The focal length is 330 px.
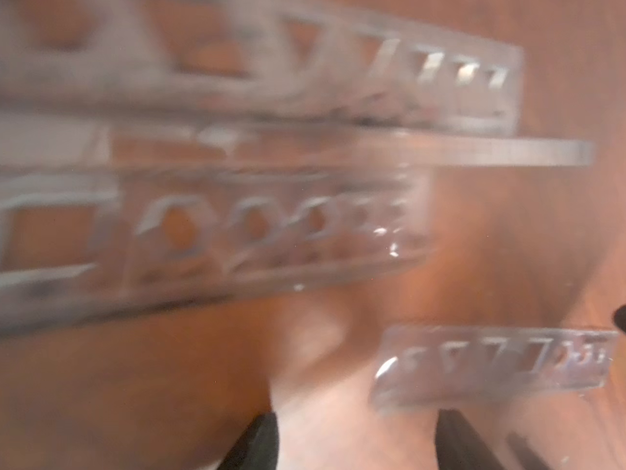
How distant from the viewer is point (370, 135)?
0.10m

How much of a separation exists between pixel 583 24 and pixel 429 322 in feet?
0.44

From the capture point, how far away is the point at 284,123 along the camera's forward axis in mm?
91

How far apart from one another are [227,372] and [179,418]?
0.052 feet

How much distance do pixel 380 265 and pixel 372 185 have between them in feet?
0.08

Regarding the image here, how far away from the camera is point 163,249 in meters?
0.09

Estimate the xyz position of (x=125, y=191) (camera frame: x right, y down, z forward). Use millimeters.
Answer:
(-42, -9, 83)

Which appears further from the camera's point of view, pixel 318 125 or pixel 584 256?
pixel 584 256

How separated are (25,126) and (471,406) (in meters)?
0.17

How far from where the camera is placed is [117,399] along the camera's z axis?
8.9 centimetres

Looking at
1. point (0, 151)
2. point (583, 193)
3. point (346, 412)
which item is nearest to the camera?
point (0, 151)

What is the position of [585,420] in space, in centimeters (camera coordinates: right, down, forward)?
(15.8, 10.1, 16.7)

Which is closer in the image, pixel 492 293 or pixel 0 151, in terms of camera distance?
pixel 0 151

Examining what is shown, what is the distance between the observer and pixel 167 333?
9.0 centimetres

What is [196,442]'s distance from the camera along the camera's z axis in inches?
3.83

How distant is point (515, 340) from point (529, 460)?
0.07 metres

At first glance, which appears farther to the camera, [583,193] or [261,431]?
[583,193]

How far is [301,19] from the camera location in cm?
8.8

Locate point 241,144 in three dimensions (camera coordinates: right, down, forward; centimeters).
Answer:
(-1.8, -2.2, 8.8)

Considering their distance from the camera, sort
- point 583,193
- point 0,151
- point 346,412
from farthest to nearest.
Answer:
point 583,193
point 346,412
point 0,151

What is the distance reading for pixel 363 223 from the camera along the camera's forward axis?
10.3 cm

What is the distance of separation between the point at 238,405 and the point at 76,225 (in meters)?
0.06

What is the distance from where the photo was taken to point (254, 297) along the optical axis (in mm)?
96
